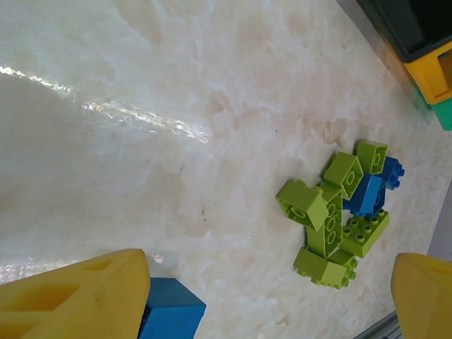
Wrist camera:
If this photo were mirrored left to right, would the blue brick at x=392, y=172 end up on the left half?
Yes
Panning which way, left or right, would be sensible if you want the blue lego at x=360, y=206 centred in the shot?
Right
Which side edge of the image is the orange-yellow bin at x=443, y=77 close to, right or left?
Right
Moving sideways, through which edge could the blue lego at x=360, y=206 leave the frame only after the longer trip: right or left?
Left
